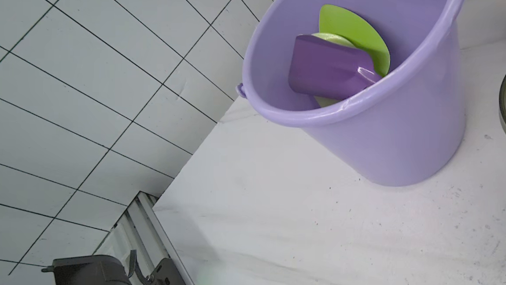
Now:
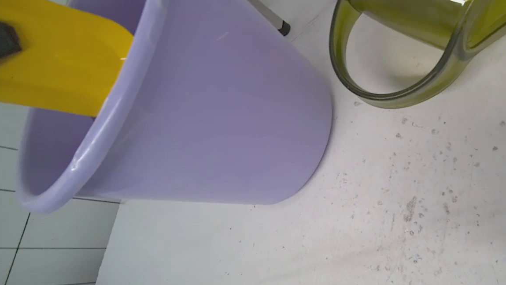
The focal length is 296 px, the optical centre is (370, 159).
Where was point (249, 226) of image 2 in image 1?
[350, 193]
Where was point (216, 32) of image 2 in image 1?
[452, 49]
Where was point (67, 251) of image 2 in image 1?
[161, 141]
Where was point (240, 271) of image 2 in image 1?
[331, 226]
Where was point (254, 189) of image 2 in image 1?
[391, 169]
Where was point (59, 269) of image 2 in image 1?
[150, 152]
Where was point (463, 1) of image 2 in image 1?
out of view
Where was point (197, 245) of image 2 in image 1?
[292, 188]
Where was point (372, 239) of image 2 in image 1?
[471, 252]
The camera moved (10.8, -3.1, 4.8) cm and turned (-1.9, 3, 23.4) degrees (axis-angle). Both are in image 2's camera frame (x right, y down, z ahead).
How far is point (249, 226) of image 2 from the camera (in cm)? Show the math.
Match in image 1: (350, 193)
Lens distortion: small
With the camera's turn undone = (350, 193) rotated by (1.9, -3, -23.4) degrees = (348, 192)
Parallax in x = 348 - 249 = 99 px
Pixels from centre = 348 - 370 = -22 px
Depth = (focal length * move right - pixels from centre * move ahead) / parallax = (296 * 10.8 - (-22) * 4.8) / 99 = (3196.8 - (-105.6)) / 99 = 3302.4 / 99 = 33.4 cm
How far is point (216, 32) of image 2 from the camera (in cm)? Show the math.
Match in image 1: (452, 49)
Lens distortion: small, but non-square pixels can throw off triangulation
Estimated depth ~ 18.2 cm
